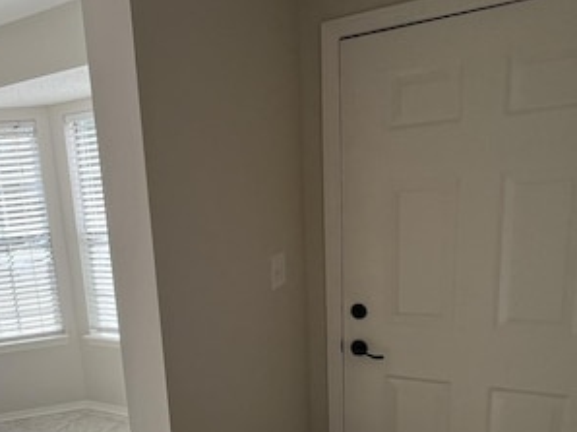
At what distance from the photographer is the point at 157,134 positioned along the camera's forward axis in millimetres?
1151

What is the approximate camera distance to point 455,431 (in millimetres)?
1950

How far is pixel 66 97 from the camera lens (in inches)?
128

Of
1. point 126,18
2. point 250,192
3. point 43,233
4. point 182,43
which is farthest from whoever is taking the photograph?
point 43,233

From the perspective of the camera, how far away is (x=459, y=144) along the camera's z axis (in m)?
1.88

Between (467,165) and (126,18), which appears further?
(467,165)

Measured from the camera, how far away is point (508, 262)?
1.86 m

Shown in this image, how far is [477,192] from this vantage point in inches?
73.7

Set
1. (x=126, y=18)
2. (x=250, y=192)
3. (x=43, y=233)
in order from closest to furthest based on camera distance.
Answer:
(x=126, y=18) → (x=250, y=192) → (x=43, y=233)

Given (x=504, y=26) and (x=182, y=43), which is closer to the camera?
(x=182, y=43)

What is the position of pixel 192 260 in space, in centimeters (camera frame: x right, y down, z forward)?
(-25, 11, 126)

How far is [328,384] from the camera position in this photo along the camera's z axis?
2.08 metres

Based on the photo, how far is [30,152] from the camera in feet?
11.1

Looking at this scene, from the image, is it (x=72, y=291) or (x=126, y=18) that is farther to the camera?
(x=72, y=291)

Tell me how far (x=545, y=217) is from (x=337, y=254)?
25.9 inches

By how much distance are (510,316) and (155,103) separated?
140 centimetres

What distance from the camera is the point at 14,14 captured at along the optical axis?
2572mm

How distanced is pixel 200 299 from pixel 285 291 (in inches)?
24.9

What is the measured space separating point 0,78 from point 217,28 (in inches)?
75.0

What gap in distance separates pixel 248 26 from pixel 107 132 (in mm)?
687

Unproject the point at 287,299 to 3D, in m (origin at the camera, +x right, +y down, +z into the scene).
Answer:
(-0.02, 0.32, 1.91)

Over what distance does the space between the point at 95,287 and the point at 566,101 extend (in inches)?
115

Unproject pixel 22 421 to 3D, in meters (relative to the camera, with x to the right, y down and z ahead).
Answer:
(-1.94, 1.48, 3.23)
